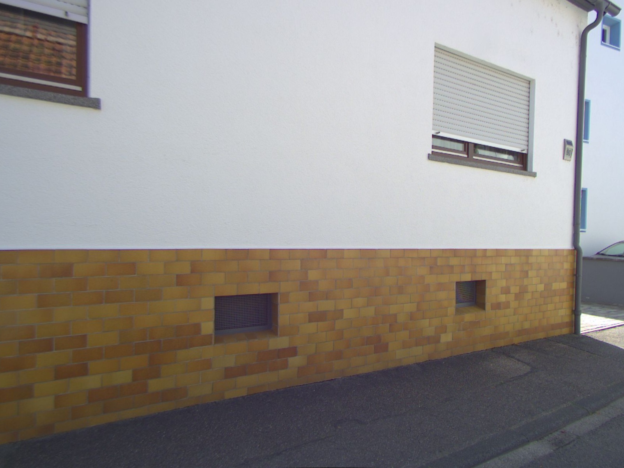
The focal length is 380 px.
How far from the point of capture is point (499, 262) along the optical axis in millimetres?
5036

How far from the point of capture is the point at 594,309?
774 centimetres

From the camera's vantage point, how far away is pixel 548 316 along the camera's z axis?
18.3ft

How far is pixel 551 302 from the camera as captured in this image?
557 cm

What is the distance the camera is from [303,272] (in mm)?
3664

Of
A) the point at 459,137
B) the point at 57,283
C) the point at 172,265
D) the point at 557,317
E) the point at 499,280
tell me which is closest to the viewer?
the point at 57,283

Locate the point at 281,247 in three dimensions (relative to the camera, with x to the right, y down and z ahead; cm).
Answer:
(-28, 12, 358)

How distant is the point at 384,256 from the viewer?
13.5ft

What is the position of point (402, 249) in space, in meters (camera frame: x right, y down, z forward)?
(1.01, 0.16, 4.23)

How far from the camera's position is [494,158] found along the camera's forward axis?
16.7 feet

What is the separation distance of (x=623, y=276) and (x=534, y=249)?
5055 mm

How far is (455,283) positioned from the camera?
15.9ft

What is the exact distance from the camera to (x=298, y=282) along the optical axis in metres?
3.63

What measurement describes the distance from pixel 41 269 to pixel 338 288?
241cm

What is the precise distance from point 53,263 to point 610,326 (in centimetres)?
795

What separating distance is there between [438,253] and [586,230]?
11196mm

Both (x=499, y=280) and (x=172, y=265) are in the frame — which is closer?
(x=172, y=265)

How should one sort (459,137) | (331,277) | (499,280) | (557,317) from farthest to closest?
(557,317), (499,280), (459,137), (331,277)

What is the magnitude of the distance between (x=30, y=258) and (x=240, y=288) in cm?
147

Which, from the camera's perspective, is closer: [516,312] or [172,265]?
[172,265]

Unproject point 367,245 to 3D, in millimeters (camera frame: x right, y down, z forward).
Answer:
(586, 116, 4037)

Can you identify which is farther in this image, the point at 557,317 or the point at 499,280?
the point at 557,317

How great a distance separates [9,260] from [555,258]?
6454 millimetres
